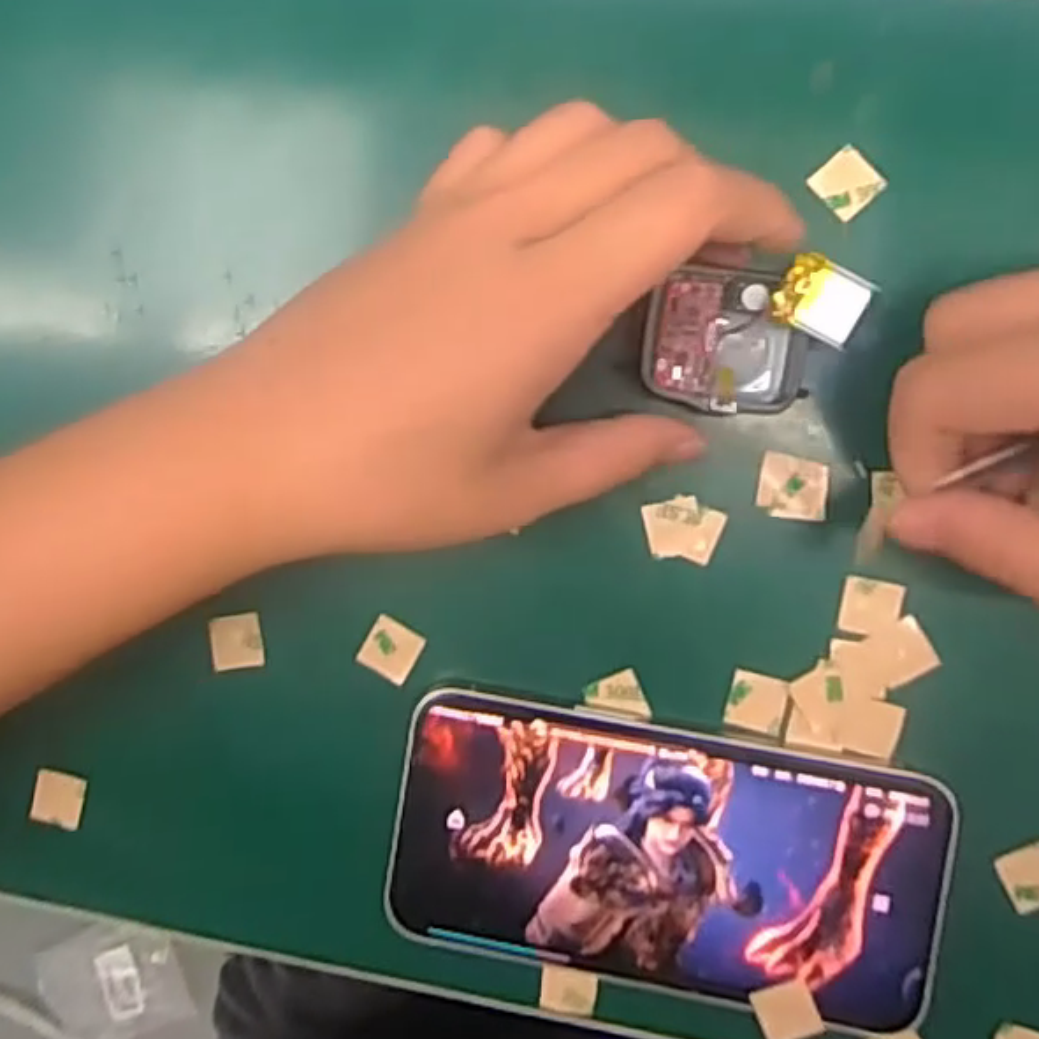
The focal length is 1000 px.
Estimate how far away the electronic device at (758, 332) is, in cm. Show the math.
Endpoints: (645, 311), (867, 311)
True span ~ 5.9 cm
Span in pixels = 867 - 645 = 222 px
Depth = focal length * true span / span in pixels = 1000 * 5.9 / 222 = 26.6 cm
